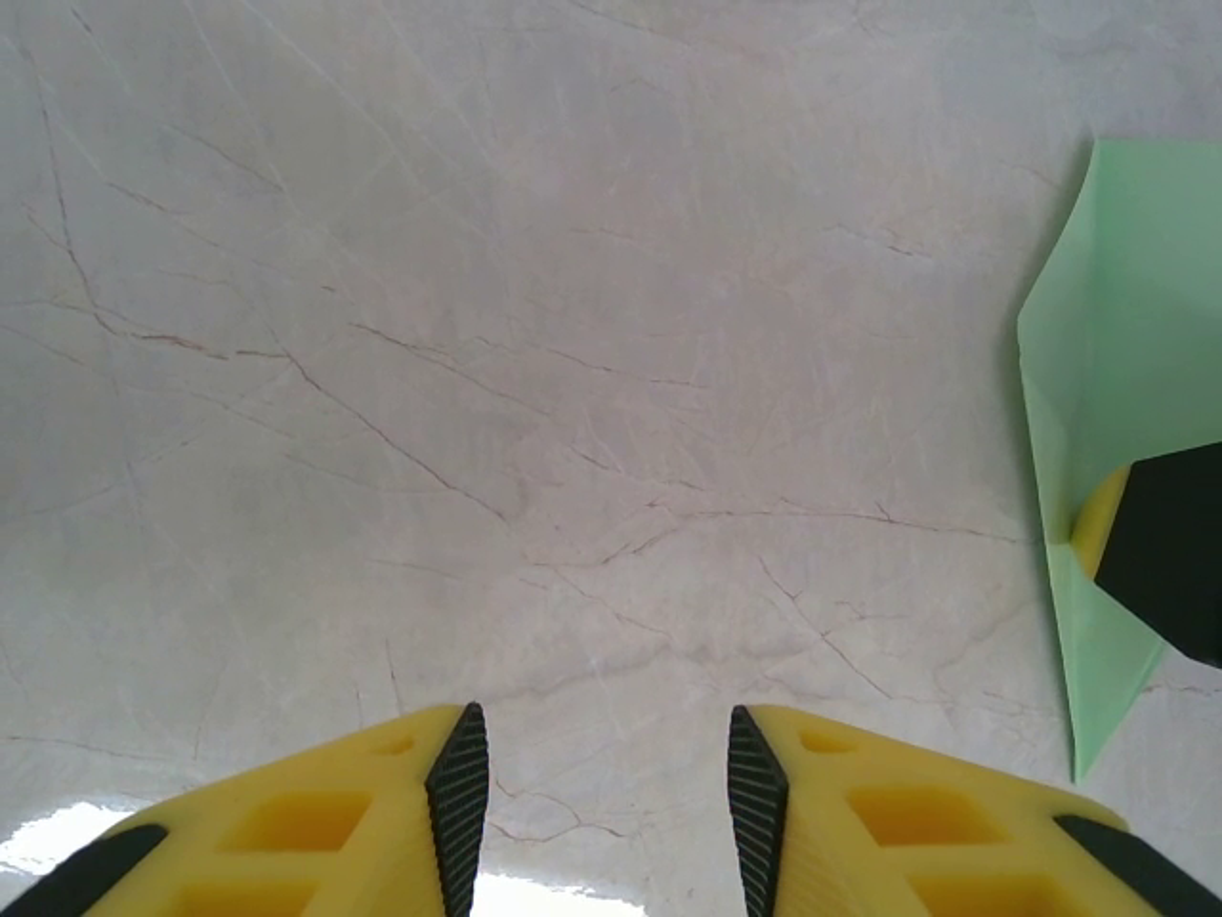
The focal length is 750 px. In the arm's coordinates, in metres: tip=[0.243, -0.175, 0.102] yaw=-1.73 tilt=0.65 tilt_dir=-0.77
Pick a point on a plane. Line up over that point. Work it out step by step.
Plane: at (1127, 344)
Where the gripper would land: (452, 639)
Error right in the picture ≈ 0.232 m
Error up in the picture ≈ 0.085 m
Picture right, in the arm's axes = (cos(yaw), sin(yaw)) = (cos(-1.73), sin(-1.73)) = (-0.159, -0.987)
Picture up, in the arm's axes = (-sin(yaw), cos(yaw)) = (0.987, -0.159)
Move = error right * picture right + error up * picture up = 0.232 * (-0.159, -0.987) + 0.085 * (0.987, -0.159) = (0.047, -0.242) m
Goal = tip + move = (0.243, -0.175) + (0.047, -0.242) = (0.290, -0.417) m
Distance to move = sqrt(0.047^2 + (-0.242)^2) = 0.247 m
Lined up before moving (within 0.02 m)? 0.247 >= 0.02, so no
